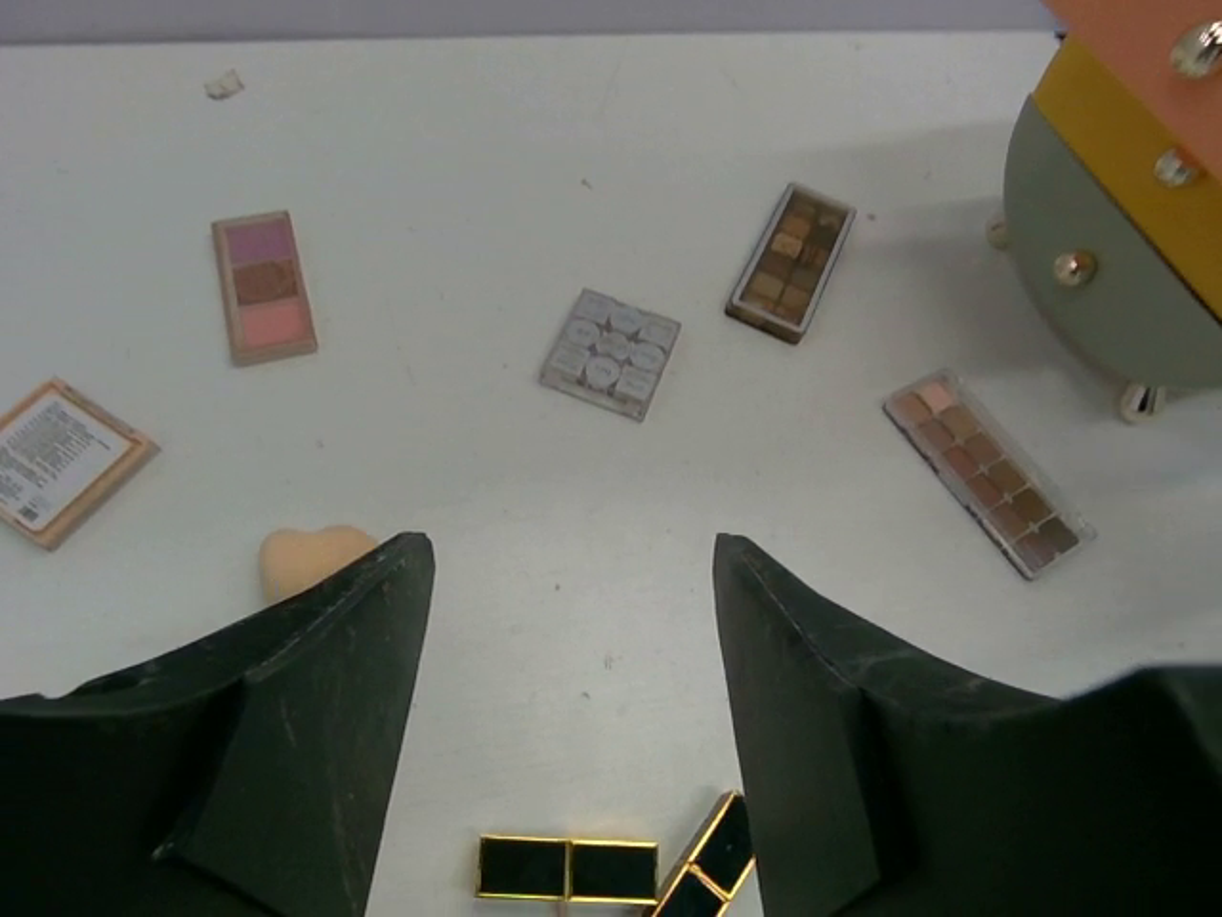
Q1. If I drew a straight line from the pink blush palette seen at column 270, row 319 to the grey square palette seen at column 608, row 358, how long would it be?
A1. 196 mm

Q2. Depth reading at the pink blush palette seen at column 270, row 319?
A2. 429 mm

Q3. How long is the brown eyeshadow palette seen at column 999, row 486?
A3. 129 mm

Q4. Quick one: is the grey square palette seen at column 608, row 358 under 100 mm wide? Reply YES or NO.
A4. YES

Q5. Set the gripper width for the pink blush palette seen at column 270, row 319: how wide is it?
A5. 46 mm

